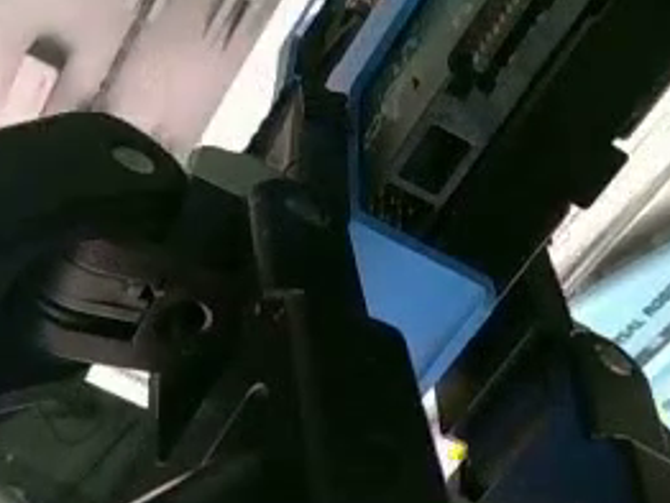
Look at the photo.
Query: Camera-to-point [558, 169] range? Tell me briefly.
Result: The camera is 124 mm from point [558, 169].
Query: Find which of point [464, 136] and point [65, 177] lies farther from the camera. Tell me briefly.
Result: That would be point [464, 136].
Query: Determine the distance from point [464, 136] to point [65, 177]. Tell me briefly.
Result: Estimated: 50 mm.
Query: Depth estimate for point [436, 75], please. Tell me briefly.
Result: Estimated at 127 mm.
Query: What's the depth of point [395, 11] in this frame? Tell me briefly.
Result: The depth is 147 mm.
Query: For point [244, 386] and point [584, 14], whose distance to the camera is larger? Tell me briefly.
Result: Point [584, 14] is further.
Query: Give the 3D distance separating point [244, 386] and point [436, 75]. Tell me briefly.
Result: It's about 52 mm.
